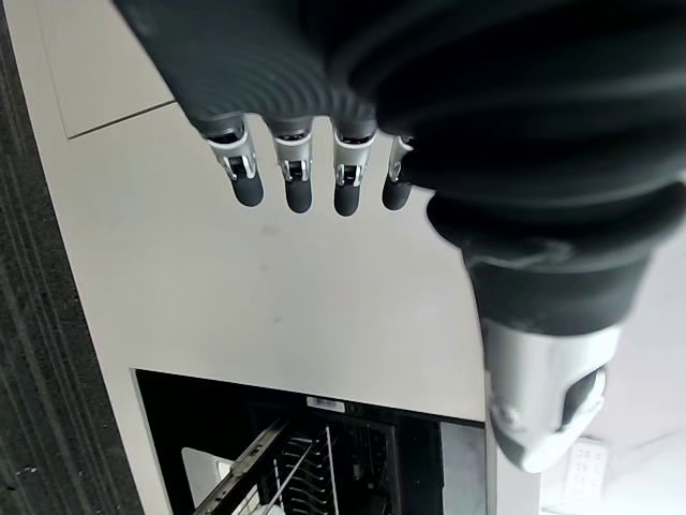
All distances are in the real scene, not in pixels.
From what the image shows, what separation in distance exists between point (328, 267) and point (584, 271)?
0.357 metres

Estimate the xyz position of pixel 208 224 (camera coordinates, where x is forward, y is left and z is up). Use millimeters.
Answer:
(463, 198, 72)

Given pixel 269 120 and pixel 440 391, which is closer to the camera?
pixel 269 120

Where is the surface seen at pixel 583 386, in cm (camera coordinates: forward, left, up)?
(6.1, -4.2, -2.0)

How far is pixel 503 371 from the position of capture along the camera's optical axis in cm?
6.5

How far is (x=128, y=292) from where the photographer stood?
57.8cm

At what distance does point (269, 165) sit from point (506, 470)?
412mm

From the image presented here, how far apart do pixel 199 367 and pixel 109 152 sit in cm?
35.8

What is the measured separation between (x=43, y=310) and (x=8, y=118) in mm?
324

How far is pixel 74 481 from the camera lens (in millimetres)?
629

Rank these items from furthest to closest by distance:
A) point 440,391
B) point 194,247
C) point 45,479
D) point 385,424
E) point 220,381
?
1. point 45,479
2. point 220,381
3. point 194,247
4. point 385,424
5. point 440,391

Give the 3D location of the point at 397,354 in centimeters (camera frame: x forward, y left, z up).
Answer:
(39.4, -5.3, -9.1)

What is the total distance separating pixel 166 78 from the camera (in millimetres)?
70

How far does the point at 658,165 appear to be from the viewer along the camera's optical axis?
0.043 meters

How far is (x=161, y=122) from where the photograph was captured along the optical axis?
0.452m

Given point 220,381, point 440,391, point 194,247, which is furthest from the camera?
point 220,381

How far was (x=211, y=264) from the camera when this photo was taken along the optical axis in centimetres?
48.1

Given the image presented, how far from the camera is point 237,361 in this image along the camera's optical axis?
0.509 metres

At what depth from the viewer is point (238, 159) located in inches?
5.59

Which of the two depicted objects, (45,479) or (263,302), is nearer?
(263,302)

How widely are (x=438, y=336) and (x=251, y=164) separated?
282mm

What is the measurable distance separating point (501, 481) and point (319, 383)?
232mm

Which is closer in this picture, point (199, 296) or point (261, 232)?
point (261, 232)
